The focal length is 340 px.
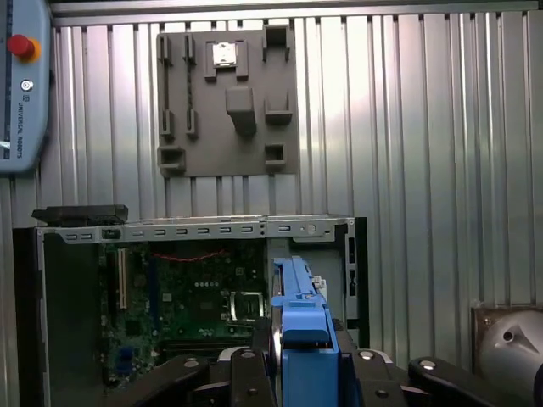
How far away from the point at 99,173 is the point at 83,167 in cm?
2.6

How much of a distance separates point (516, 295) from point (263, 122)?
0.48 metres

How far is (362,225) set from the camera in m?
0.34

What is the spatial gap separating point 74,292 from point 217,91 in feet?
1.11

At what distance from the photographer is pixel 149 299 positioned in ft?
1.61

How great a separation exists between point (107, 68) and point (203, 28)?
0.523 feet

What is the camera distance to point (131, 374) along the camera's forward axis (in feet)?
1.61

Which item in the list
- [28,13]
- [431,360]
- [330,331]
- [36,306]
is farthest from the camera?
[28,13]

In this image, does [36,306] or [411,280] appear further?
[411,280]

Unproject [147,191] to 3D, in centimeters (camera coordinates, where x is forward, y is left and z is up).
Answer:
(51.3, 19.0, 2.6)

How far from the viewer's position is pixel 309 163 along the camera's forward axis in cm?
51.4

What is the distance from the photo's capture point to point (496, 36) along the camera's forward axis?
516 millimetres

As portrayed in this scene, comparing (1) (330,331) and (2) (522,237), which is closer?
(1) (330,331)

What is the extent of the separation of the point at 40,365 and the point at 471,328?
577mm

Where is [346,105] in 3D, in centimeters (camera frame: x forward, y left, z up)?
(51.4, -11.5, 15.7)

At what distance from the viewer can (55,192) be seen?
511 millimetres

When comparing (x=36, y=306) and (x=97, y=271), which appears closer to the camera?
(x=36, y=306)

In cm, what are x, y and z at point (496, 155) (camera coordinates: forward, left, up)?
(51.7, -35.1, 8.2)

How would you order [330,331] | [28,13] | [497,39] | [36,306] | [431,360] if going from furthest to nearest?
[497,39]
[28,13]
[36,306]
[330,331]
[431,360]

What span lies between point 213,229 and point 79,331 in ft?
0.81

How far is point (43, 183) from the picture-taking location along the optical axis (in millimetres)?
511

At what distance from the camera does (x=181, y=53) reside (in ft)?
1.63

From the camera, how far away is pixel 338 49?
513 millimetres
